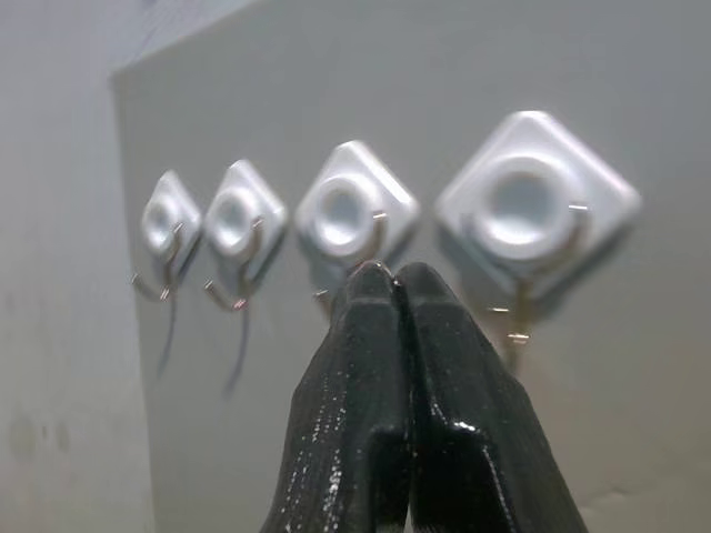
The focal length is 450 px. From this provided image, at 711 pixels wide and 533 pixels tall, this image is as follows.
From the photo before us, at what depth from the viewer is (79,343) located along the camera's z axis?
1.102 feet

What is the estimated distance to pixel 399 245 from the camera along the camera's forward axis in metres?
0.16

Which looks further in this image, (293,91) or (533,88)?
(293,91)

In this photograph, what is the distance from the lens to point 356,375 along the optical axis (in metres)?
0.06

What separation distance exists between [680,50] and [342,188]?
100mm

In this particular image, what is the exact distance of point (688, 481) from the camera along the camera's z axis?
0.378 feet

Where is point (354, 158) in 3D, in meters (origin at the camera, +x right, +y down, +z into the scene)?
(0.000, -0.037, 0.159)

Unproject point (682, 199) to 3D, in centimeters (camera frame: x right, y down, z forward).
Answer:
(8.0, -1.5, 11.0)

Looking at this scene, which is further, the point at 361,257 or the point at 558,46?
the point at 361,257

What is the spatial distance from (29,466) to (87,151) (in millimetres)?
318

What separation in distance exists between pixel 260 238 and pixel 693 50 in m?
0.15

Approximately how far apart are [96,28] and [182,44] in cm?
8.7

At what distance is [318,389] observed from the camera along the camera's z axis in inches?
2.49

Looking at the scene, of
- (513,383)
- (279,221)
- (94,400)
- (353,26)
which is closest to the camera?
(513,383)

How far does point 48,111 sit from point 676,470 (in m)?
0.39

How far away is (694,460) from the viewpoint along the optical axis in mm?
114

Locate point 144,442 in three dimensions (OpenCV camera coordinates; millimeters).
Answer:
(-134, 115, 285)

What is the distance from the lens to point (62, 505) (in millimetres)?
376

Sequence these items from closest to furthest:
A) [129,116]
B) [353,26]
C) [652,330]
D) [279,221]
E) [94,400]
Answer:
[652,330], [353,26], [279,221], [129,116], [94,400]

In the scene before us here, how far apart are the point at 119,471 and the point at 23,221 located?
230 mm

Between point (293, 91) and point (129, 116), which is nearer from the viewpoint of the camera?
point (293, 91)

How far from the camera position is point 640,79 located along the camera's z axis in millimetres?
110

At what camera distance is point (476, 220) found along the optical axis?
5.17 inches
